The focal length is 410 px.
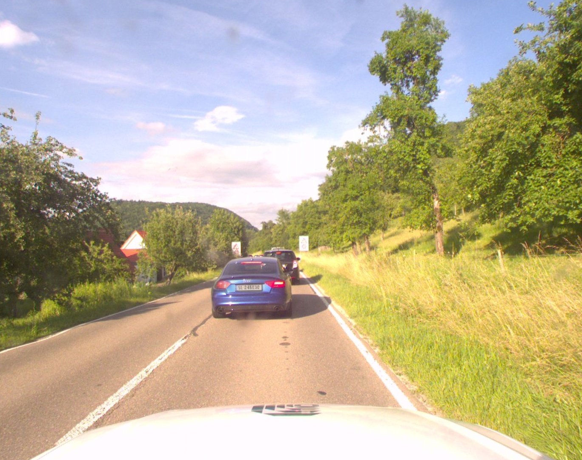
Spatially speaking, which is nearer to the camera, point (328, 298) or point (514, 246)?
point (328, 298)

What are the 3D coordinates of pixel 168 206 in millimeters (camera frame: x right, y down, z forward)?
(-10274, -1913, 34209)

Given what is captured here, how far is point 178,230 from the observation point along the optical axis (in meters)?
32.4

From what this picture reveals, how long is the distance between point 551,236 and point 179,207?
26850 millimetres

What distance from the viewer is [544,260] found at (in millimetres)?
11883

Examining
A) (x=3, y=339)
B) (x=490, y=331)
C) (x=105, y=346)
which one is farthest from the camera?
(x=3, y=339)

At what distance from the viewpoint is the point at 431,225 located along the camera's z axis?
16052 millimetres

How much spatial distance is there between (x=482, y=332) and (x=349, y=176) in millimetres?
23842

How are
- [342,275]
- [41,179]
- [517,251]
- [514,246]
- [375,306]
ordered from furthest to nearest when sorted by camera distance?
[342,275] > [514,246] > [517,251] > [41,179] > [375,306]

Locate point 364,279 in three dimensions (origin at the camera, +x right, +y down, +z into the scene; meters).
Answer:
(2.47, 1.68, 14.02)

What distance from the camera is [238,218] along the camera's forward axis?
2558 inches

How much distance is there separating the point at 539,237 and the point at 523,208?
201 inches

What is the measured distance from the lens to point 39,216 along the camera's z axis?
48.7ft

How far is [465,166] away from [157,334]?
10.2 m

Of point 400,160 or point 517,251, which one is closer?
point 517,251

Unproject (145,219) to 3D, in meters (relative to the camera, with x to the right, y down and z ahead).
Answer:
(-11.84, -0.78, 33.20)

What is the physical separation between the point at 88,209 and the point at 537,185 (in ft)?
46.6

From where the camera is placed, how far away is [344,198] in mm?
29391

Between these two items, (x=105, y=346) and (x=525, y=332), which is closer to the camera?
(x=525, y=332)

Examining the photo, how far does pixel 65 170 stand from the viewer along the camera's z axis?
14.4 meters

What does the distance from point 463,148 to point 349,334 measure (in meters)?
7.66

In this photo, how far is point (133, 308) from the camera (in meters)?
12.6

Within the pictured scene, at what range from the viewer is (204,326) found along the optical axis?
8.35m
